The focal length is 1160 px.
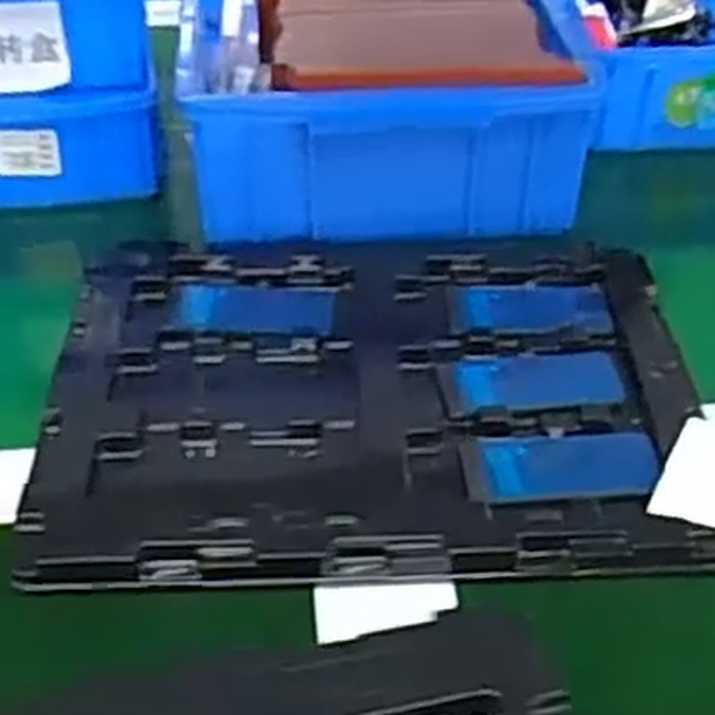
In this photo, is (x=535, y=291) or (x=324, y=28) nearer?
(x=535, y=291)

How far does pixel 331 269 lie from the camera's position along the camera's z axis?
57.1 cm

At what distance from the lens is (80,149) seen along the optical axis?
615 millimetres

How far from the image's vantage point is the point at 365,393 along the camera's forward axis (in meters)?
0.496

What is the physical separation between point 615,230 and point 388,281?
0.658ft

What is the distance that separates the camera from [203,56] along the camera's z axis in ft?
2.283

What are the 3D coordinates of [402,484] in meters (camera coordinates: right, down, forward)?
(0.018, 0.050, 0.456)

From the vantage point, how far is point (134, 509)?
0.447 metres

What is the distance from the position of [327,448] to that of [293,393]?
0.128 ft

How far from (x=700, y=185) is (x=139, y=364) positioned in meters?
0.369

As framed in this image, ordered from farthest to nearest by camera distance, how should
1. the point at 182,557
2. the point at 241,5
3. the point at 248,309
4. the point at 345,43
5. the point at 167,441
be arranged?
1. the point at 241,5
2. the point at 345,43
3. the point at 248,309
4. the point at 167,441
5. the point at 182,557

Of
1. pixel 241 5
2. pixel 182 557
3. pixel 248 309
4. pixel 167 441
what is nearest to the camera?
pixel 182 557

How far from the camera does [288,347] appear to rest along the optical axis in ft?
1.741

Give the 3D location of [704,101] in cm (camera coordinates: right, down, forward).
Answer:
(19.8, -14.6, 66.7)

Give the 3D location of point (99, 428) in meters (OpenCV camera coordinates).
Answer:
(-0.104, 0.029, 0.480)

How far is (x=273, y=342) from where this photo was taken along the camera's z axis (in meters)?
0.533

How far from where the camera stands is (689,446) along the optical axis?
46.8 centimetres

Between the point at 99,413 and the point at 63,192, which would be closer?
the point at 99,413

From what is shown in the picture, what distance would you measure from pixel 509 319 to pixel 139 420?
0.179 m

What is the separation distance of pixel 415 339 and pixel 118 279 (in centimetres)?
14.3

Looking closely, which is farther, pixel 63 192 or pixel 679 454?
pixel 63 192

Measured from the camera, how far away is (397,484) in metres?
0.456

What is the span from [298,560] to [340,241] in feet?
0.701
